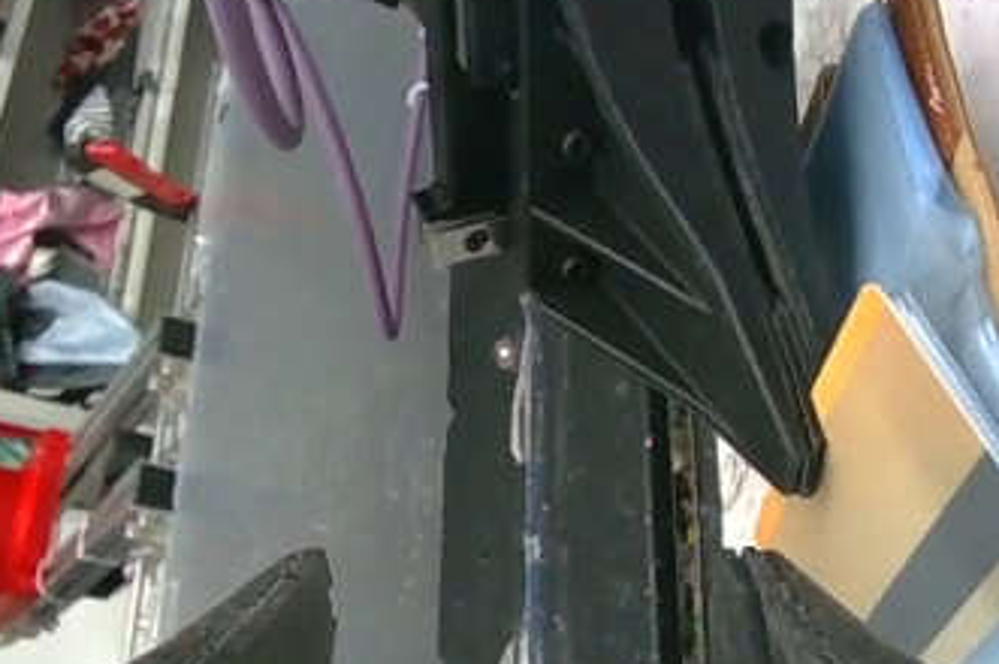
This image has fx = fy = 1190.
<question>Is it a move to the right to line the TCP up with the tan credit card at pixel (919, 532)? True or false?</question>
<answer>True.</answer>
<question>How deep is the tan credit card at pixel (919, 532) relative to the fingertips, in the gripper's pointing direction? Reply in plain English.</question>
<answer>Still 0.03m.</answer>
